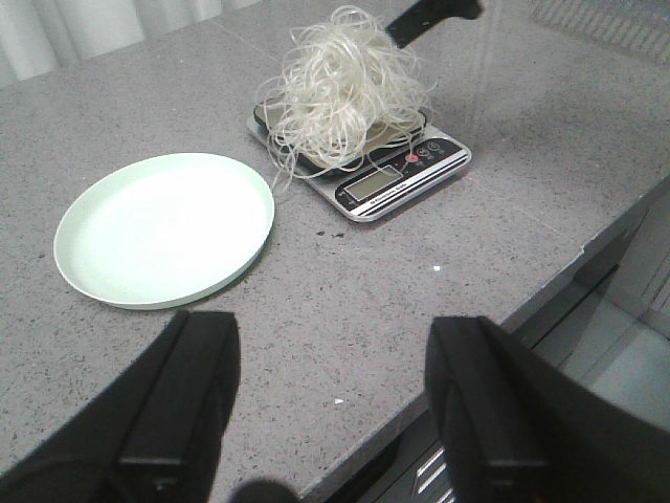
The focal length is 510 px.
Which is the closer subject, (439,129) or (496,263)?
(496,263)

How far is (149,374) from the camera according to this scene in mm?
88

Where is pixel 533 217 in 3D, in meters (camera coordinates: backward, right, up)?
(-0.457, 0.175, 0.010)

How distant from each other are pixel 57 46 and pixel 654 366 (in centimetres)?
143.9

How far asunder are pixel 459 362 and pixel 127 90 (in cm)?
64.5

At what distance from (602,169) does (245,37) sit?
0.50m

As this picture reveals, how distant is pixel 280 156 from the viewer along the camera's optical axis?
20.07 inches

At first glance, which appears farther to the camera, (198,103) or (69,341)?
(198,103)

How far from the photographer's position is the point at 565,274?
1.382 ft

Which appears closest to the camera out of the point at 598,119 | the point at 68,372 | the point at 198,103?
the point at 68,372

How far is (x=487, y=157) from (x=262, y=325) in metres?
0.29

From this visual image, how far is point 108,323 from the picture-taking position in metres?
0.39

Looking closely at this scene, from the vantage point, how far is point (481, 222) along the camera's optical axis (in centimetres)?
45.4

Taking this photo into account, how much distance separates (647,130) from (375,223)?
1.042ft

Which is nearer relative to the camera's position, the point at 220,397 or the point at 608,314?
the point at 220,397

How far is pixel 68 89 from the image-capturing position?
651 mm

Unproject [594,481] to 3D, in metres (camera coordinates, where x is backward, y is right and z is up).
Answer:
(-0.068, 0.034, -0.033)

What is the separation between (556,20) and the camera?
2.414ft

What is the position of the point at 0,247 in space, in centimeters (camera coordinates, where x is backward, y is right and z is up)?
(-45.4, -29.4, -1.7)

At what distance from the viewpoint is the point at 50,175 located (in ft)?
1.72

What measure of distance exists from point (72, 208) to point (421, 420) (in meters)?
0.34

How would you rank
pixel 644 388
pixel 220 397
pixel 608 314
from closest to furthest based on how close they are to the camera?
pixel 220 397, pixel 644 388, pixel 608 314

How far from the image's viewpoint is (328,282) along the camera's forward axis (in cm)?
41.3
